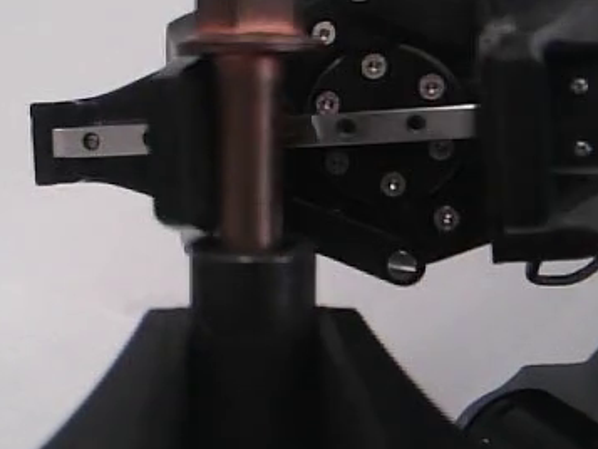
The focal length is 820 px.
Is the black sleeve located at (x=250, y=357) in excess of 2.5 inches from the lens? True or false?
true
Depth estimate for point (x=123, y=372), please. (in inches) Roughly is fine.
about 4 inches
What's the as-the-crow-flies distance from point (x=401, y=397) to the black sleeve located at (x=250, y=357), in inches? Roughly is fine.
about 1 inch
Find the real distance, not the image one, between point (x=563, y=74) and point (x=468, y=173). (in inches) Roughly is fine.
about 1 inch
